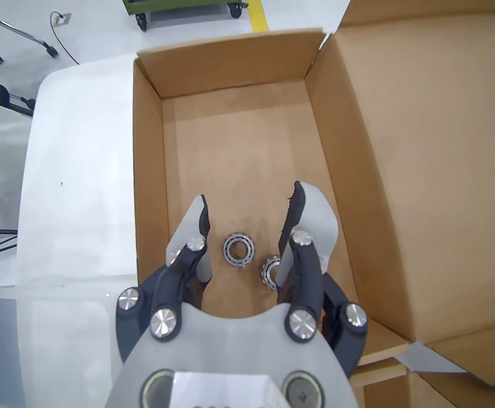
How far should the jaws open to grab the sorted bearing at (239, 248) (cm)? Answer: 3.4 cm
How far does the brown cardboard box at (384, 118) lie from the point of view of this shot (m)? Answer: 0.160 m
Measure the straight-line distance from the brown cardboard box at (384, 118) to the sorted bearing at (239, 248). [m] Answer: 0.189 m
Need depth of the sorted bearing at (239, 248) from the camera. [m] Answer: 0.206 m
